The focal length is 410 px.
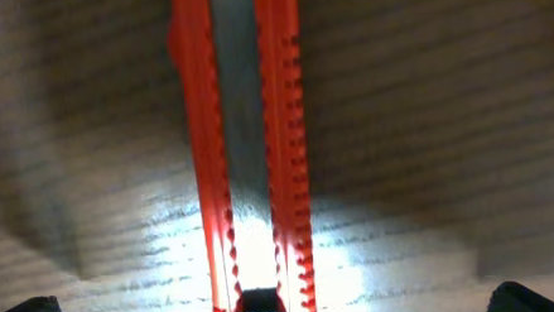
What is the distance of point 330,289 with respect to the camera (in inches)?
4.28

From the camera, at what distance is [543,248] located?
0.345ft

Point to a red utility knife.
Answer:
[253,142]

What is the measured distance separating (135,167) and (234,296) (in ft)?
0.131

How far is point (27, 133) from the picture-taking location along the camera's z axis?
0.096 metres

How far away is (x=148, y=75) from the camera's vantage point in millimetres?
92

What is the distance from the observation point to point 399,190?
100mm

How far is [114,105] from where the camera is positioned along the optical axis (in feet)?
0.308

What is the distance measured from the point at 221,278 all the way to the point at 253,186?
0.024 metres

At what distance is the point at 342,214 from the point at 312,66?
0.037 m

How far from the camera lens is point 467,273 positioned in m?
0.107

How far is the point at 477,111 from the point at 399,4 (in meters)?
0.030

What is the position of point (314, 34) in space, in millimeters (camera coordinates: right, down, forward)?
(8, -26, 90)

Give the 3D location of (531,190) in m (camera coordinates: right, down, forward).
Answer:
(0.061, 0.008, 0.101)

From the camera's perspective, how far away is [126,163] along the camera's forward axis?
9.8cm
